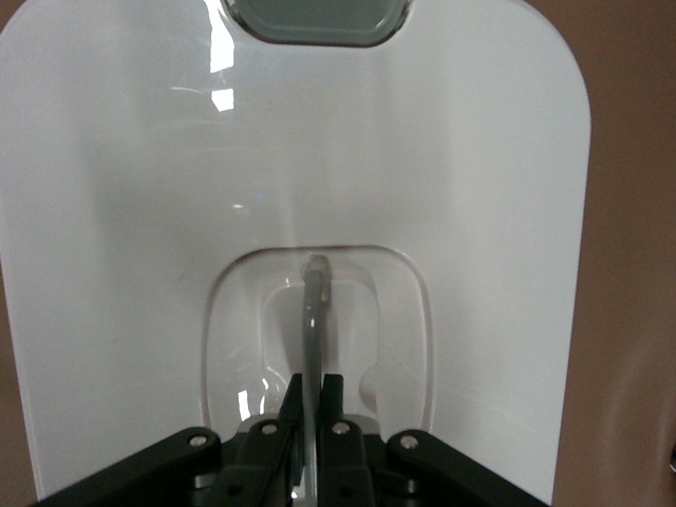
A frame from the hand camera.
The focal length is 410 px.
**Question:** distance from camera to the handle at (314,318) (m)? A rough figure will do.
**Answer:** 0.13

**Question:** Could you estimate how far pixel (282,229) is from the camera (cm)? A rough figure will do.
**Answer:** 15

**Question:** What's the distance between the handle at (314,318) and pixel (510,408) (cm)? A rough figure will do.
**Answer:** 10

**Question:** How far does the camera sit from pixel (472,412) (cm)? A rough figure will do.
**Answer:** 17

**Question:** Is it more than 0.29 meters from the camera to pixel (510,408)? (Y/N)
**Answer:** N

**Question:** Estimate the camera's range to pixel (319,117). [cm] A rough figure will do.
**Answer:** 14

